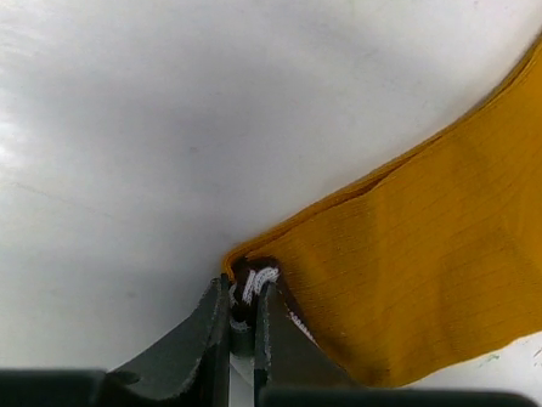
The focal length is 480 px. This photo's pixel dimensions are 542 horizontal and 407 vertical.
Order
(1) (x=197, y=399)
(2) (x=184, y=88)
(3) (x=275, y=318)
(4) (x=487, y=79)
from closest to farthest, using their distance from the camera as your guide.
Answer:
(1) (x=197, y=399)
(3) (x=275, y=318)
(2) (x=184, y=88)
(4) (x=487, y=79)

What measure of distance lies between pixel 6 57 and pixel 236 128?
6.0 centimetres

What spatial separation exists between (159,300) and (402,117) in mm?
99

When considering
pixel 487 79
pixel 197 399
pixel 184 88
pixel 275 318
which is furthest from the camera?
pixel 487 79

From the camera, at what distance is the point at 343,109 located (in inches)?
5.90

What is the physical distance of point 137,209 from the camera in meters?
0.14

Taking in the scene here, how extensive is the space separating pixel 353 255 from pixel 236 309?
0.153 feet

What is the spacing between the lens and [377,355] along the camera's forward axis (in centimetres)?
17.6

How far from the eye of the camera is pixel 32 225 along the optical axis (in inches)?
5.09

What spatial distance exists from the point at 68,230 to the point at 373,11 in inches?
4.26

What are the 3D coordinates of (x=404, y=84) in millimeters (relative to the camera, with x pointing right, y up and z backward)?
(42, 38, -154)

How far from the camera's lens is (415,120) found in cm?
16.0

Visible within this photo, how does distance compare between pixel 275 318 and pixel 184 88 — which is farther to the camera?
pixel 184 88

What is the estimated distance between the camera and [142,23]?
0.12 meters

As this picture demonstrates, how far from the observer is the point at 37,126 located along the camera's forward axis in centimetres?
12.2

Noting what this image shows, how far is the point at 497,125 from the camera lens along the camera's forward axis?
167 millimetres

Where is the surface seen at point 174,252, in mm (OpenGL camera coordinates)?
(-30, -15, -146)

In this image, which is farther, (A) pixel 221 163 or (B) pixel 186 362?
(A) pixel 221 163

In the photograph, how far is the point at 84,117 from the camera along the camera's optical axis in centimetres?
12.5

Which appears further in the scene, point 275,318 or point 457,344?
point 457,344

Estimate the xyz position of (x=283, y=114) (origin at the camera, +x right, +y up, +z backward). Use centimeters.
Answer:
(0.4, 2.6, -14.4)

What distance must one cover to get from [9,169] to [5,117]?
0.01m

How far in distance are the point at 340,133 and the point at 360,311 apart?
64 mm
